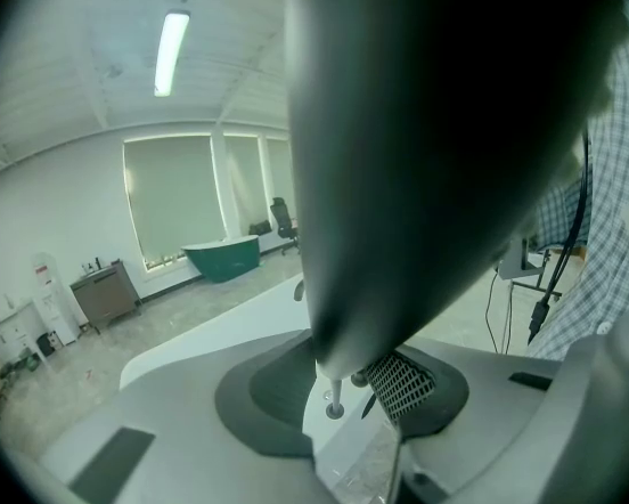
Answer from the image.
### Estimate the camera's range to point (473, 347). Roughly is fine.
Roughly 0.8m from the viewpoint.

### Estimate the camera's range to point (197, 281). Roughly is fine.
Roughly 2.9m from the viewpoint.

### Estimate the camera's range to point (278, 326). Roughly is fine.
Roughly 1.0m from the viewpoint.

### Estimate the camera's range to point (233, 222). Roughly is fine.
Roughly 3.3m from the viewpoint.

### Estimate the camera's range to point (225, 141). Roughly is fine.
Roughly 2.9m from the viewpoint.

